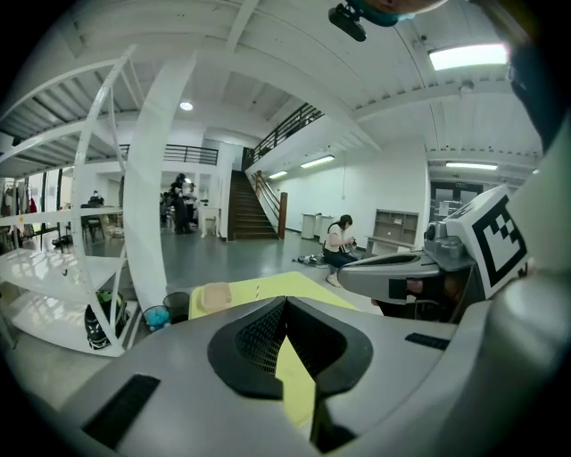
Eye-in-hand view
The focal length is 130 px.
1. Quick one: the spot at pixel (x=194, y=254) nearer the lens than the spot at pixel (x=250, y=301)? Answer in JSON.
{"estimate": false}
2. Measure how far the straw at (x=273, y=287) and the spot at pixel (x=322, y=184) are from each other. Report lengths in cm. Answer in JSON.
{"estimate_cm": null}
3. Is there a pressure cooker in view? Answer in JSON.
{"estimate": false}
